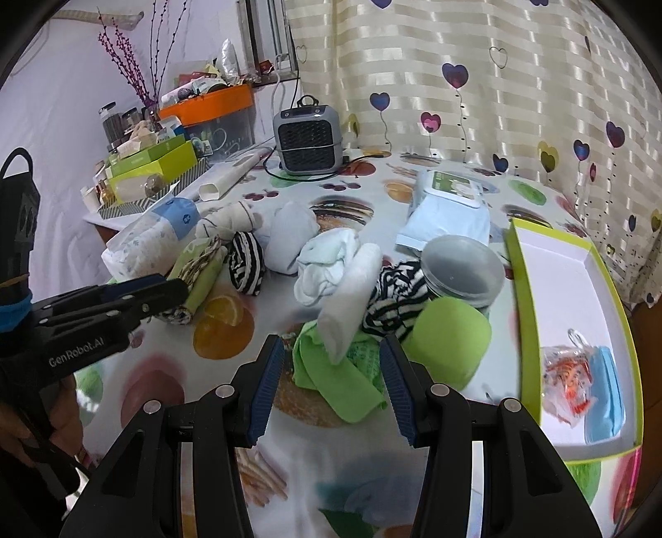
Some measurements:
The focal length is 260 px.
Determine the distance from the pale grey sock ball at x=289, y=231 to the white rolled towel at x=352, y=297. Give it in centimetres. Straight line: 11.8 centimetres.
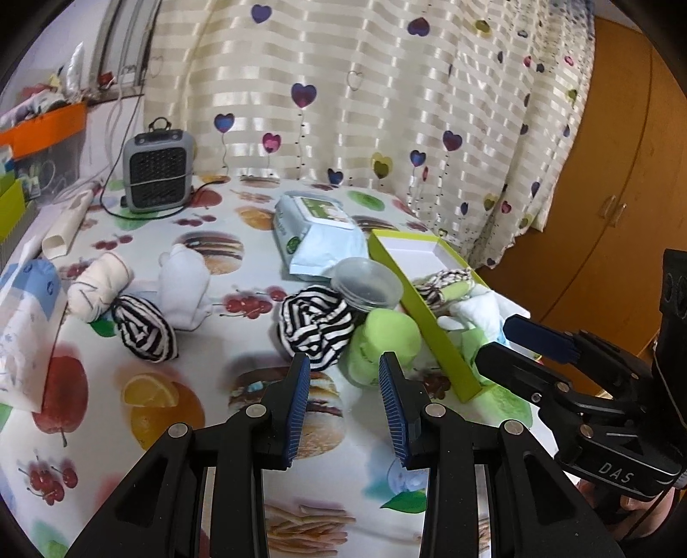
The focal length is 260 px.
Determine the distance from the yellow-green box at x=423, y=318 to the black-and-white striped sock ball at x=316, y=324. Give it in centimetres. Straight line: 13.2 centimetres.
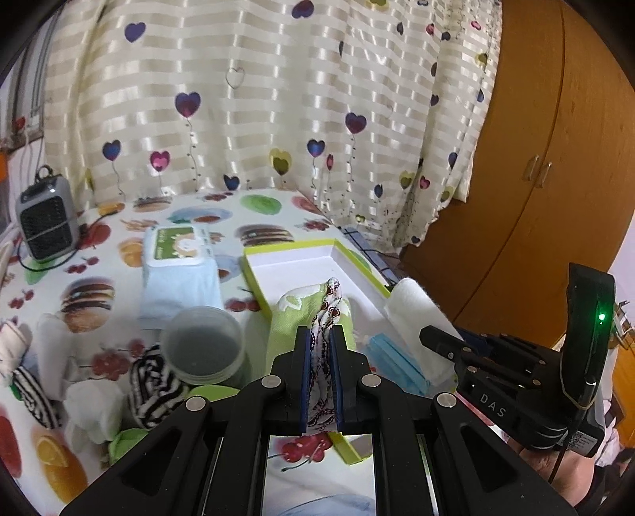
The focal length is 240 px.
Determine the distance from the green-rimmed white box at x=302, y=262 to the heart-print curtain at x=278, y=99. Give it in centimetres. Straight line: 41.3 centimetres.
